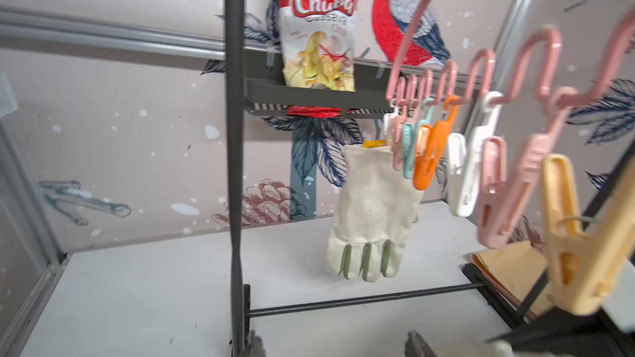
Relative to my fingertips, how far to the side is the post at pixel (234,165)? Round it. 9 cm to the left or so.
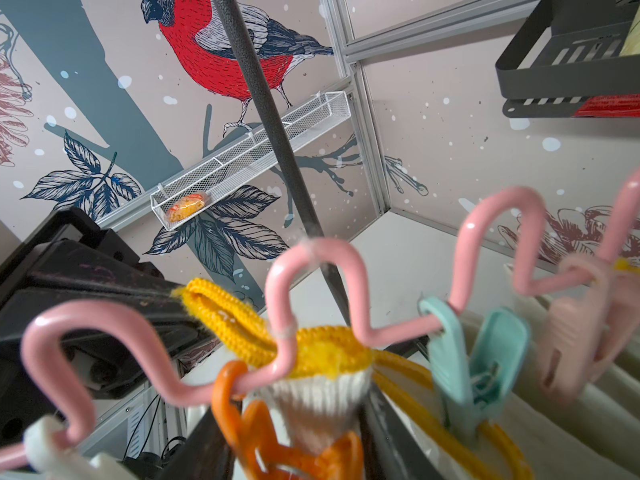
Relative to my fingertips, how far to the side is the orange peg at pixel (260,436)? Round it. 1 cm to the left or so.
